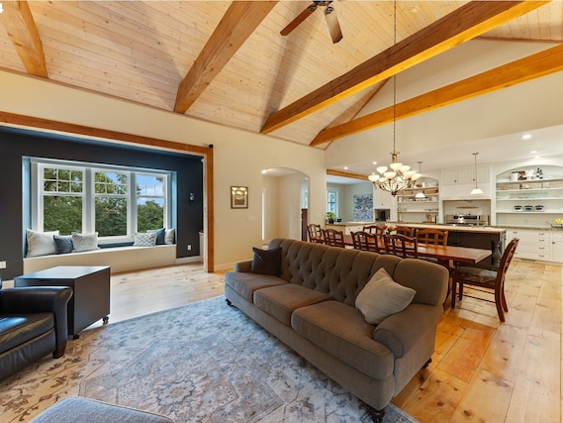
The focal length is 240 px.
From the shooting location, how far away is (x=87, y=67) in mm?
3407

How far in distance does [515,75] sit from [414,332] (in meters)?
4.45

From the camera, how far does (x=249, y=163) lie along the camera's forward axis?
558 cm

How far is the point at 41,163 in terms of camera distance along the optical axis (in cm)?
460

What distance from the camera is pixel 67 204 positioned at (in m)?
4.91

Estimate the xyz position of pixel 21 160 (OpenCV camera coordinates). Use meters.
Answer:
(-4.60, -0.89, 4.07)

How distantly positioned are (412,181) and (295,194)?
448cm

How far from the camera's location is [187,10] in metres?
3.05

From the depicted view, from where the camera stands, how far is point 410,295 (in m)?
1.75

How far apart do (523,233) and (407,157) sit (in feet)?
10.9

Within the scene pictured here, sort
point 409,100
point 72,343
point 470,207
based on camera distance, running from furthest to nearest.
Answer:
point 470,207 > point 409,100 > point 72,343

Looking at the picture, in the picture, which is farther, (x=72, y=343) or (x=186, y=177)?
(x=186, y=177)

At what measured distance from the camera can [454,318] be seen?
292 cm

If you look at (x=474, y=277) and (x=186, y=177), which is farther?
(x=186, y=177)

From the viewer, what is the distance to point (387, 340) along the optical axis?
1.50 metres

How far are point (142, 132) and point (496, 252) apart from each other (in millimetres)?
7234

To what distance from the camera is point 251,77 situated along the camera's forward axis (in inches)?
173

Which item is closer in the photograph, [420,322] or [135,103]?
[420,322]

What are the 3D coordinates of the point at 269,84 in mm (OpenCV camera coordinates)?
(-245, -2502, 4689)

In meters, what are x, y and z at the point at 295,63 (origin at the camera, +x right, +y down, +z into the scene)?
(0.24, -2.70, 4.37)

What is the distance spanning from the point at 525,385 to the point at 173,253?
5.92 meters

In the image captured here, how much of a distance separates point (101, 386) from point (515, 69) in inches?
247

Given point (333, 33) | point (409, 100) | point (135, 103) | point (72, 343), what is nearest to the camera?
point (72, 343)
